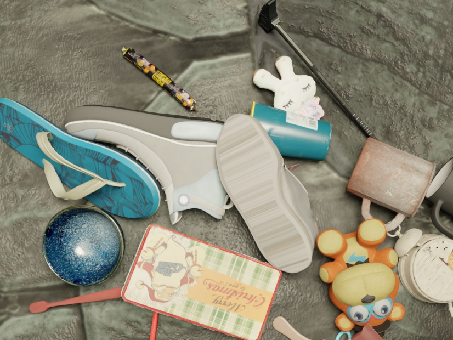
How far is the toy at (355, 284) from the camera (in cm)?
72.0
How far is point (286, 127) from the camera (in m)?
0.716
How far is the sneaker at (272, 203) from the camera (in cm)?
72.4
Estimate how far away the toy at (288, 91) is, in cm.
78.1
